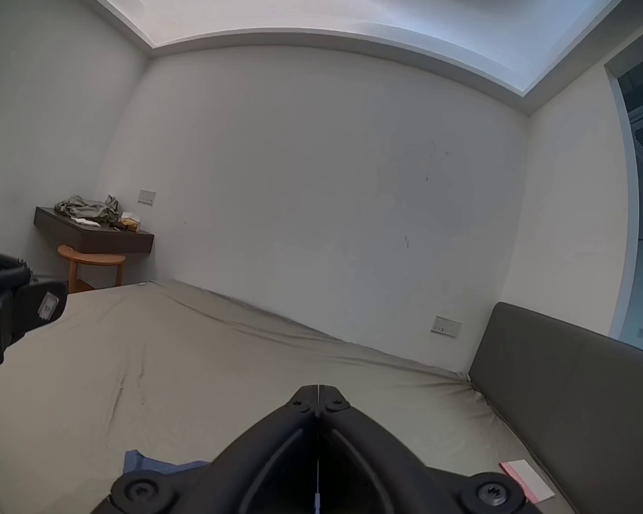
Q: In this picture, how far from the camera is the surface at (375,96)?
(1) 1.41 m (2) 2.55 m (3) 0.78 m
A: 1
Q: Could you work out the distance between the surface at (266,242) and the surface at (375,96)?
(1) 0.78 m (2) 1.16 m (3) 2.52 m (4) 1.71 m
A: 2
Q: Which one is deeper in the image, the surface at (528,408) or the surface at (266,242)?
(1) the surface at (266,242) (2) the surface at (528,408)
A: 1
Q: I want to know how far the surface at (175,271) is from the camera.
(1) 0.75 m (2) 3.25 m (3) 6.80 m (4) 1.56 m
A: 4
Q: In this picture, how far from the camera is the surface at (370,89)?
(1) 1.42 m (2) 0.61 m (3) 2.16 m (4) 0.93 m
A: 1
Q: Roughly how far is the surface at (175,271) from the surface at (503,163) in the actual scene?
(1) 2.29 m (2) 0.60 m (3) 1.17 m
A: 1
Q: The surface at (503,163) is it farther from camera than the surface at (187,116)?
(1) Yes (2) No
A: 2
